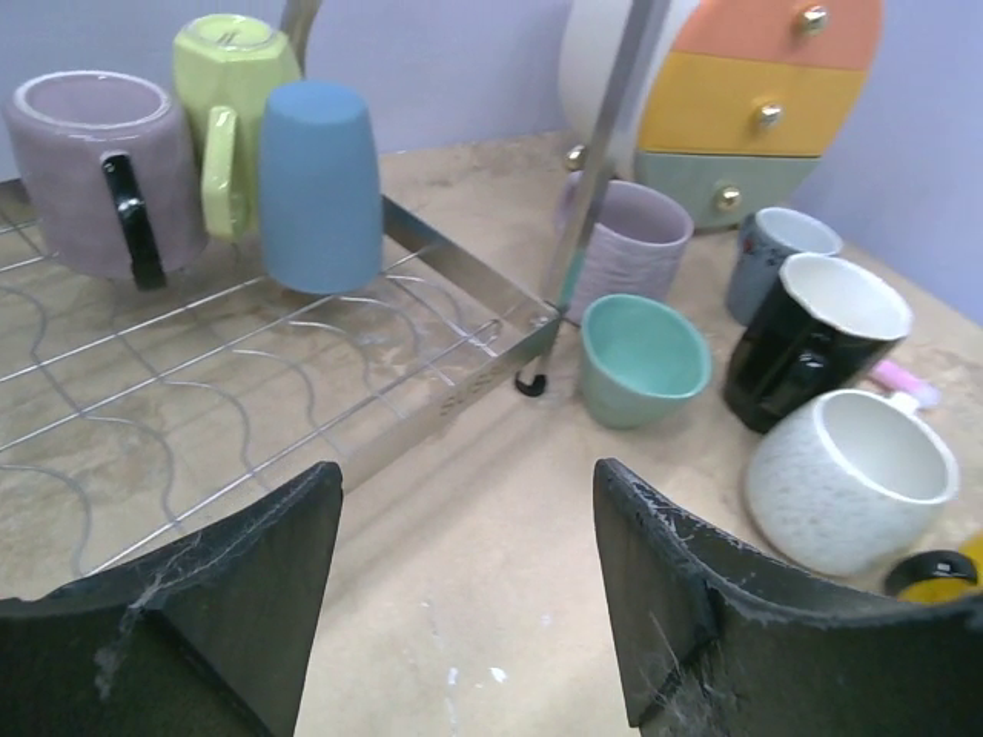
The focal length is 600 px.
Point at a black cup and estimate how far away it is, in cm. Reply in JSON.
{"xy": [810, 310], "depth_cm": 35.2}
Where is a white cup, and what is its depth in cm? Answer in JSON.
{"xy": [851, 476], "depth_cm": 30.3}
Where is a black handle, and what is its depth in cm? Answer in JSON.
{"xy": [117, 169], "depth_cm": 29.5}
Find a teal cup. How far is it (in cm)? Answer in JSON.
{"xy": [647, 364], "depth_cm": 42.7}
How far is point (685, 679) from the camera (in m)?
0.08
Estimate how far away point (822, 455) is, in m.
0.31
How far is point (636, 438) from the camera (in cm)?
40.7
